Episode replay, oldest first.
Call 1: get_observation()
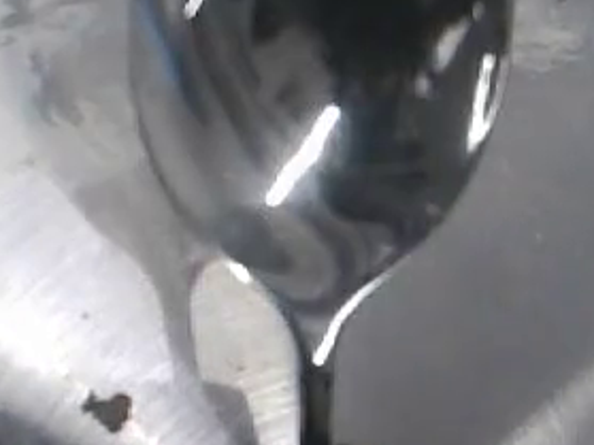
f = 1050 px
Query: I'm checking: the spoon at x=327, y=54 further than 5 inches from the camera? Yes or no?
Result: no
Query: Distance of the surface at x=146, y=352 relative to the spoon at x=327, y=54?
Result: about 2.5 inches
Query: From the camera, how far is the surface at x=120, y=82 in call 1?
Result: about 5.9 inches
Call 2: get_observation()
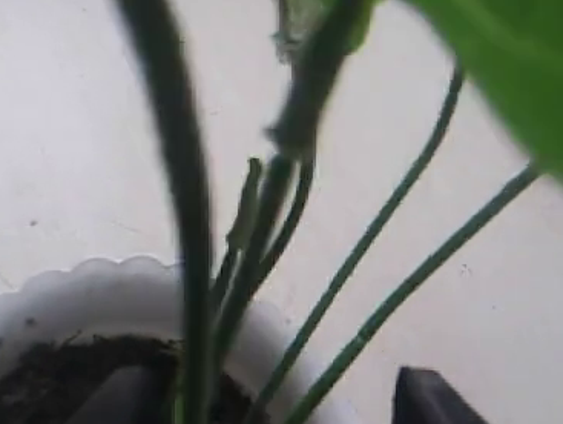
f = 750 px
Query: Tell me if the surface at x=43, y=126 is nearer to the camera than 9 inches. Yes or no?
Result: no
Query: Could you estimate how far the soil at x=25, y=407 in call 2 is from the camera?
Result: about 8.0 inches
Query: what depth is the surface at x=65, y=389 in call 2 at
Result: about 8.3 inches
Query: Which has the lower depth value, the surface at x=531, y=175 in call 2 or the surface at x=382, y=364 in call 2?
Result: the surface at x=382, y=364 in call 2
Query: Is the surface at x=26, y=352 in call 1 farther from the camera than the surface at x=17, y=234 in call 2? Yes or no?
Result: no
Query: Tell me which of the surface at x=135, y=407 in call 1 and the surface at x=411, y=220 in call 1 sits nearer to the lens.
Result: the surface at x=411, y=220 in call 1
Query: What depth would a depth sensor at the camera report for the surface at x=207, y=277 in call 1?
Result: about 6.0 inches
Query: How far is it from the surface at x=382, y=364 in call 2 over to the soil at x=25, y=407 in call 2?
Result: about 6.9 inches
